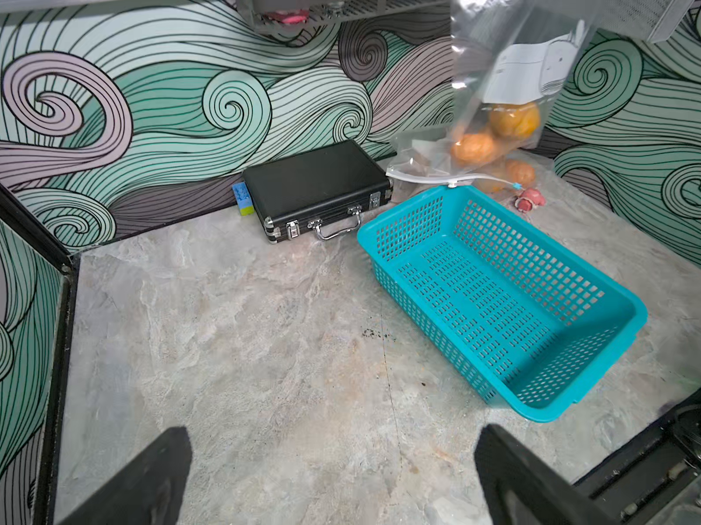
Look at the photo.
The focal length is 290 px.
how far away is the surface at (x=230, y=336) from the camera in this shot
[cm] 49.1
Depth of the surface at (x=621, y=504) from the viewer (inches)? 15.0
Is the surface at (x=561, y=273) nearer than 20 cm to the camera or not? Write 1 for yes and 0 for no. 0
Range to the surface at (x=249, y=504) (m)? 0.358
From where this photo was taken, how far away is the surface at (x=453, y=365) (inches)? 18.3
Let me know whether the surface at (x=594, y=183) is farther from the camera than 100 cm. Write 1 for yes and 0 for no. 0
